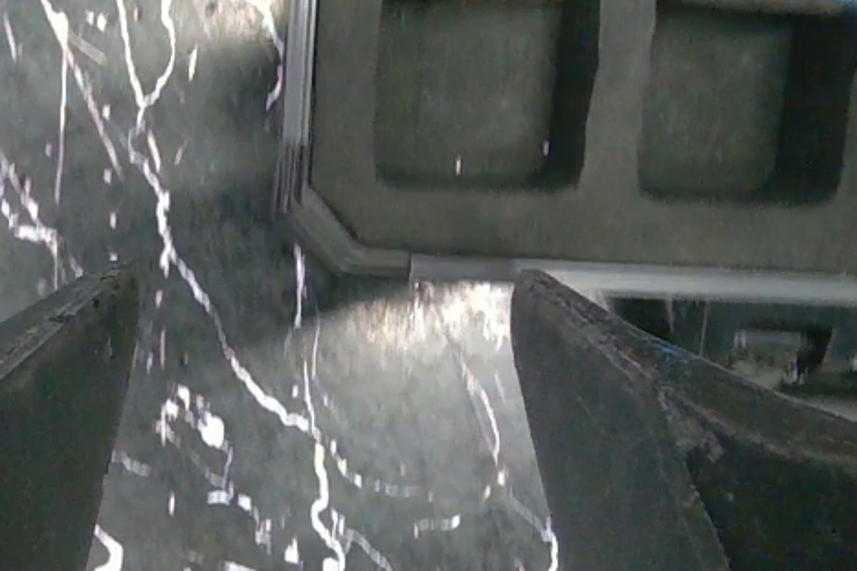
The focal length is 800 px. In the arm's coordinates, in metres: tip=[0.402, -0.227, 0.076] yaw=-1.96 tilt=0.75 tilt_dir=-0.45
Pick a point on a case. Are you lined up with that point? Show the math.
Case: pixel (597, 166)
Going straight down, the gripper lands at: (318, 277)
Offset right in the picture ≈ 0.053 m
Offset up in the picture ≈ 0.023 m
Picture right, in the arm's axes = (cos(yaw), sin(yaw)) = (cos(-1.96), sin(-1.96)) = (-0.379, -0.925)
Picture up, in the arm's axes = (-sin(yaw), cos(yaw)) = (0.925, -0.379)
Move = offset right × picture right + offset up × picture up = 0.053 × (-0.379, -0.925) + 0.023 × (0.925, -0.379) = (0.001, -0.058) m
Target = tip + move = (0.402, -0.227) + (0.001, -0.058) = (0.403, -0.285) m
Length of the move = √(0.001² + (-0.058)²) = 0.058 m
Lined up (within 0.02 m)? 0.058 ≥ 0.02, so no
